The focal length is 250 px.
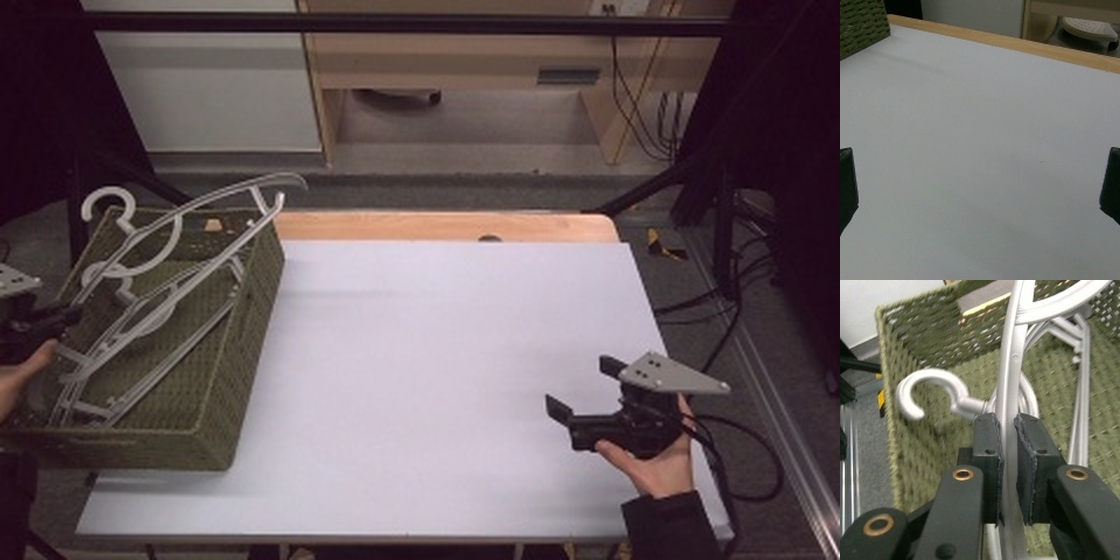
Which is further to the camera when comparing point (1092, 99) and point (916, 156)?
point (1092, 99)

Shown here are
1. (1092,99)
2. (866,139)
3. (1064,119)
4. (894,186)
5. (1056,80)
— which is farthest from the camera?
(1056,80)

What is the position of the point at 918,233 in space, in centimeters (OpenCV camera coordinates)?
(-5.4, 8.2, 21.7)

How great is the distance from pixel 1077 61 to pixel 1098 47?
152.4cm

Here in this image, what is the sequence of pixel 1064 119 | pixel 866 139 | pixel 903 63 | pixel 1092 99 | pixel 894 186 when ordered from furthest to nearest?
1. pixel 903 63
2. pixel 1092 99
3. pixel 1064 119
4. pixel 866 139
5. pixel 894 186

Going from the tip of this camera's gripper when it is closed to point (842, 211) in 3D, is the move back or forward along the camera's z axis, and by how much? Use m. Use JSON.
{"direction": "back", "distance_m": 0.034}

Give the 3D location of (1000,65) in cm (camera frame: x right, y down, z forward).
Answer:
(3.3, -12.3, 42.5)

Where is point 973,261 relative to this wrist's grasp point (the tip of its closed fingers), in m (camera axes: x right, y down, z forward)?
(-0.003, 0.090, 0.089)

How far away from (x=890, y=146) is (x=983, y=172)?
115 mm

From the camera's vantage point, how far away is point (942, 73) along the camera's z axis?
410 millimetres

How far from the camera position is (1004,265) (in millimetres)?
200

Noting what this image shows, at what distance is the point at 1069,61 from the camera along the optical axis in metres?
0.45

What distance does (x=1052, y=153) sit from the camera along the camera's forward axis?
28.4 centimetres

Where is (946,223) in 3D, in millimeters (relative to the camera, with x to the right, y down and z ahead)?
(-30, 74, 224)

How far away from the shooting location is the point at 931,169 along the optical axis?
0.27m

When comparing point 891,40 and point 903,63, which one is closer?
point 903,63

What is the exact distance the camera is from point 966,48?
0.48m

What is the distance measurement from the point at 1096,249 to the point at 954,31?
511mm

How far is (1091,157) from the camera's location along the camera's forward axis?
279mm

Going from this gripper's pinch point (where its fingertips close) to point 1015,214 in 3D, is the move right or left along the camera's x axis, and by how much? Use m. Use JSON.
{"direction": "right", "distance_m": 0.034}

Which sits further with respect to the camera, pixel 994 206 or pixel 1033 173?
pixel 1033 173

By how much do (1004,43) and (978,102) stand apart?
21.9cm

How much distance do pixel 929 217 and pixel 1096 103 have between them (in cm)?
25.9

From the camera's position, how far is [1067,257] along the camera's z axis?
0.674 ft

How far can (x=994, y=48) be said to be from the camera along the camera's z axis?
1.553 ft

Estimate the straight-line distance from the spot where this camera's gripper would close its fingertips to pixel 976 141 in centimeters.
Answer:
18.5

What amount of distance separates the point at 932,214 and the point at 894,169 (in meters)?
0.07
